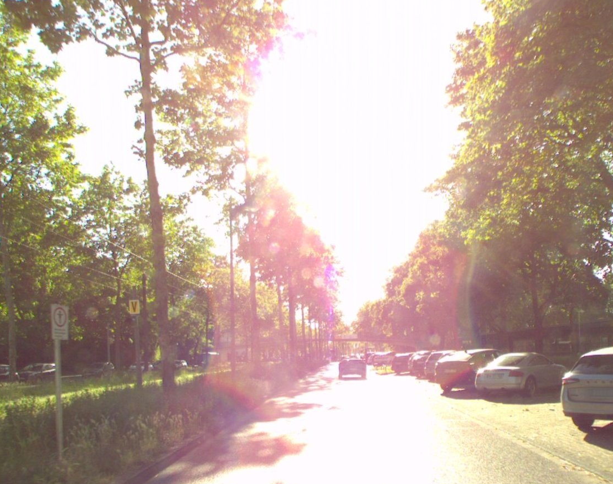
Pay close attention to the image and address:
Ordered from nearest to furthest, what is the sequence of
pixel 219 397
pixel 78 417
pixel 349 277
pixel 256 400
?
1. pixel 78 417
2. pixel 219 397
3. pixel 256 400
4. pixel 349 277

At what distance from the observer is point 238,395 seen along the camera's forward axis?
14.2 meters

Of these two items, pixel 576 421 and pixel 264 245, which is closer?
pixel 576 421

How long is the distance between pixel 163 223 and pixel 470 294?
71.4ft

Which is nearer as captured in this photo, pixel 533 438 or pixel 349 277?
pixel 533 438

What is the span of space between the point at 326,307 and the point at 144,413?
63.1 meters

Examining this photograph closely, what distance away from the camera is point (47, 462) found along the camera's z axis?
6714 mm

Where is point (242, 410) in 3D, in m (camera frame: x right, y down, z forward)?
(-1.65, 4.27, 13.36)

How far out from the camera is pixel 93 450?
708 cm

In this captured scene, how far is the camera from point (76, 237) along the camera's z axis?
114 feet

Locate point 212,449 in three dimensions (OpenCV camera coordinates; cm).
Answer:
(-155, 335, 841)

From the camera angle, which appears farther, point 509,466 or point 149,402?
point 149,402

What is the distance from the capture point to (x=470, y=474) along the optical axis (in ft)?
20.3

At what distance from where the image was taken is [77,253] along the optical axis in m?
33.5

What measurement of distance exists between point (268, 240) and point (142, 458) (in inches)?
1044

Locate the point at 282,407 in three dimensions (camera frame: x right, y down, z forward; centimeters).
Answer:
(-72, 487, 1553)

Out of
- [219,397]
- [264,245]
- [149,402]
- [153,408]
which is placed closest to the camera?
[153,408]

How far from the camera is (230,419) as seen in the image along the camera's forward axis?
11.5 metres

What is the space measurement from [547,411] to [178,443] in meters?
8.66

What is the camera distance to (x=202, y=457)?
7.90 metres

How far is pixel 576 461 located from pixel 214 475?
4903mm

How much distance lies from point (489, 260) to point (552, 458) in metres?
21.5

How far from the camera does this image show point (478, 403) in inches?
578
